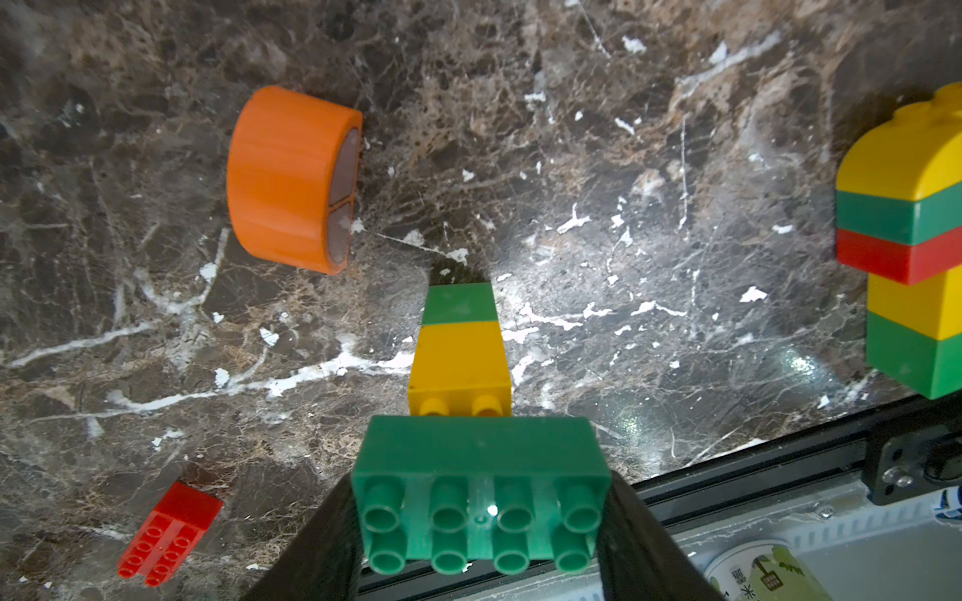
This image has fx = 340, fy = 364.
**Which one's closer to my fingers, the green oblong lego brick at [481, 493] or the can at [765, 578]? Return JSON.**
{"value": "green oblong lego brick"}

